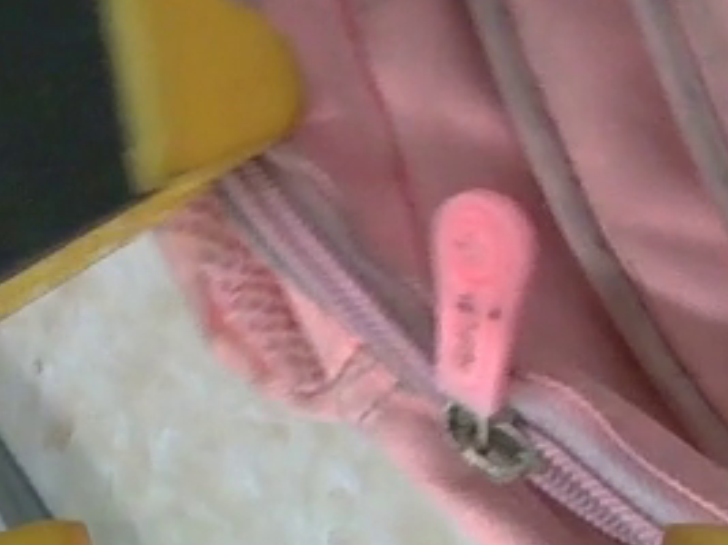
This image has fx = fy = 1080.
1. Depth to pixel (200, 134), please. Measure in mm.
136
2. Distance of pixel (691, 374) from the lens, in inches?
6.7
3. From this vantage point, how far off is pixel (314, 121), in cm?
16.3
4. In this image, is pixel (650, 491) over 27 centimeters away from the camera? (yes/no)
no
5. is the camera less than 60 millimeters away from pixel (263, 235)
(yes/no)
no
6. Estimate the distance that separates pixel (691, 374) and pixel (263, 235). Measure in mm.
71
